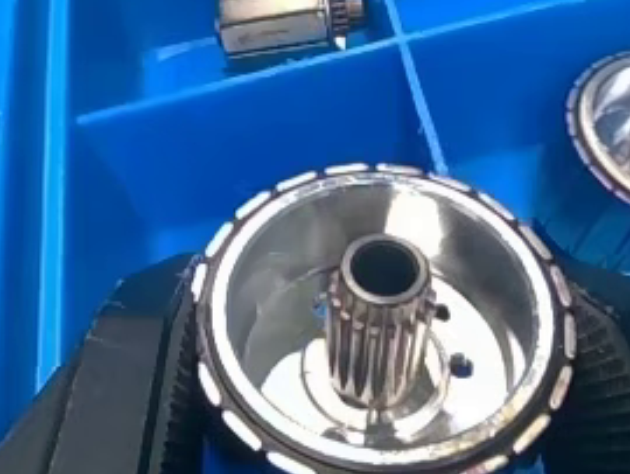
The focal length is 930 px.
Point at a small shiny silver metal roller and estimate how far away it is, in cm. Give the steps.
Location: (376, 332)
Edges: (199, 366), (570, 366)
Size in pixels = 570 - 199 = 371 px
Actual size ≈ 3.3 cm
Depth = focal length · actual size / size in pixels = 930 · 3.3 / 371 = 8.3 cm
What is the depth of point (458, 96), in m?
0.151
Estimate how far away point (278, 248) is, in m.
0.092
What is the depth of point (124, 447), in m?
0.067
